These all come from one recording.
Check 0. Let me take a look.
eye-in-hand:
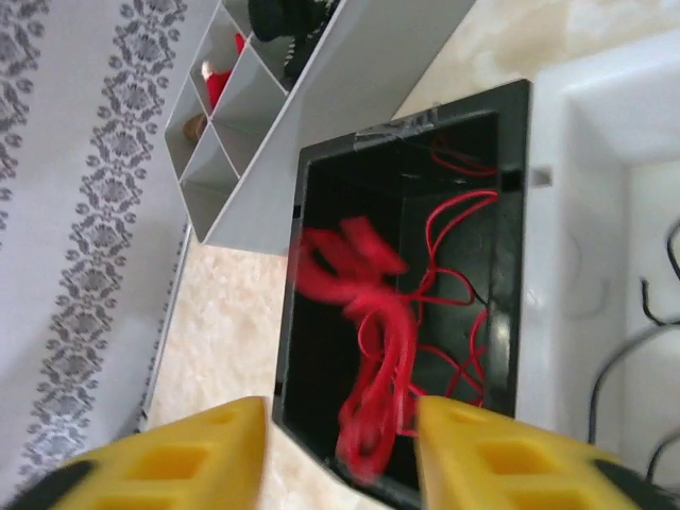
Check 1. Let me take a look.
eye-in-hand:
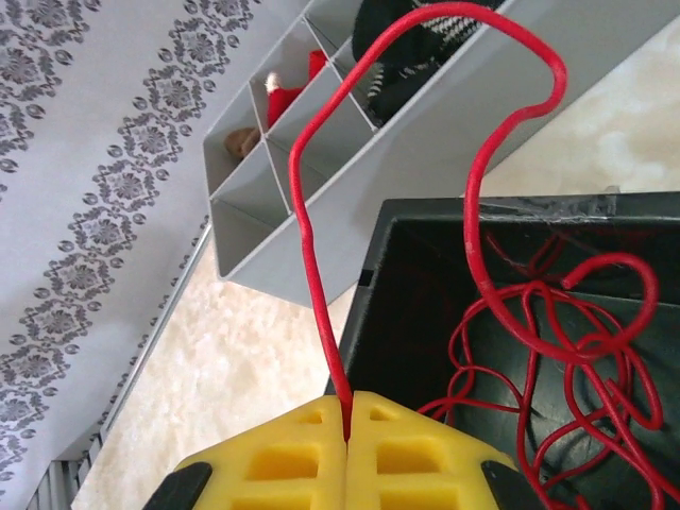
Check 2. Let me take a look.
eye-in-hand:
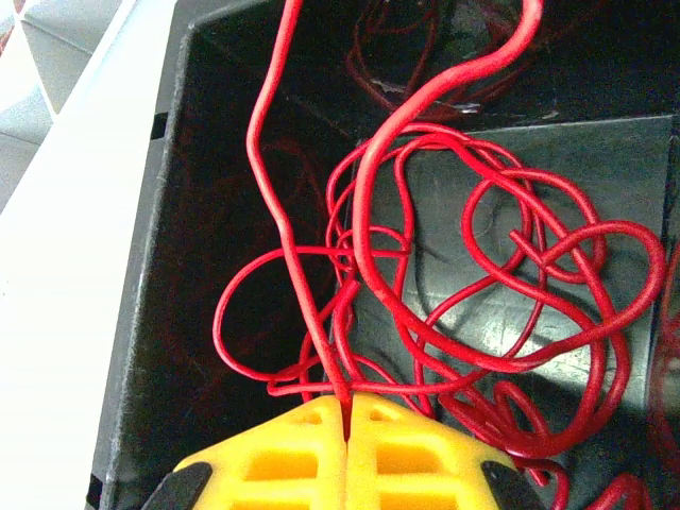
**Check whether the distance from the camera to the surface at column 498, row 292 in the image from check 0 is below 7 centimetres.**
no

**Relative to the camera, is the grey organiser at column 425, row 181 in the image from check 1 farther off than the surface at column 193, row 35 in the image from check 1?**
no

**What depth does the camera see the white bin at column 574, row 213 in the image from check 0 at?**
Looks like 12.5 centimetres.

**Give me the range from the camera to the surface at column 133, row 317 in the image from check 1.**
Approximately 53.3 centimetres.

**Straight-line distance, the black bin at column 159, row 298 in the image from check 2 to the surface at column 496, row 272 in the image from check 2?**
Straight line: 8.8 centimetres.

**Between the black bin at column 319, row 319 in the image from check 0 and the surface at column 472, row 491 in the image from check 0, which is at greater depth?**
That would be the black bin at column 319, row 319 in the image from check 0.

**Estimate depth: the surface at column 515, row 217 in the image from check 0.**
Estimated at 13.1 centimetres.

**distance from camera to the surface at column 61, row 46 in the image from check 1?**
The camera is 40.2 centimetres from the surface at column 61, row 46 in the image from check 1.

